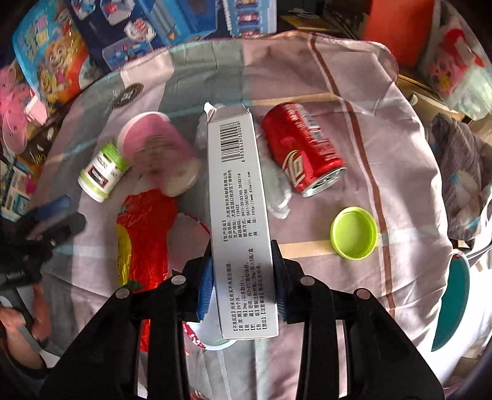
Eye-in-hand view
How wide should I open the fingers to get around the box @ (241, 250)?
30 millimetres.
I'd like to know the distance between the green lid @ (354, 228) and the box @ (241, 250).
142 millimetres.
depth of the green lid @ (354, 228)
172 millimetres.
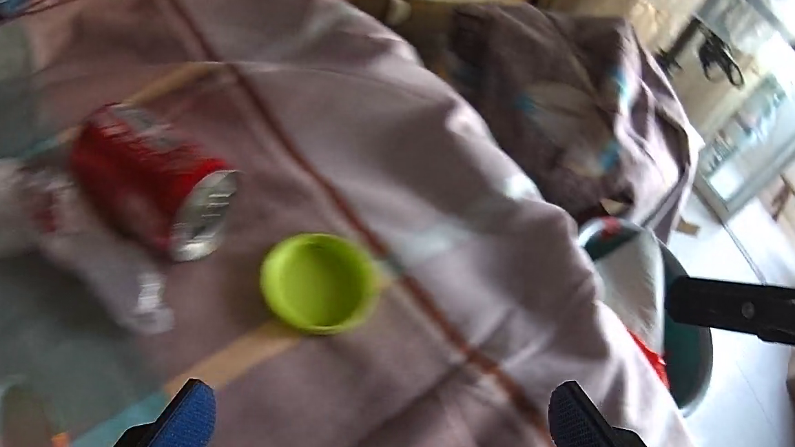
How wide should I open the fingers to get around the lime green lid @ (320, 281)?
61 millimetres.
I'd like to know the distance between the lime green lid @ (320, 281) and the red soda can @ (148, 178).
104 millimetres.
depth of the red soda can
176 millimetres.
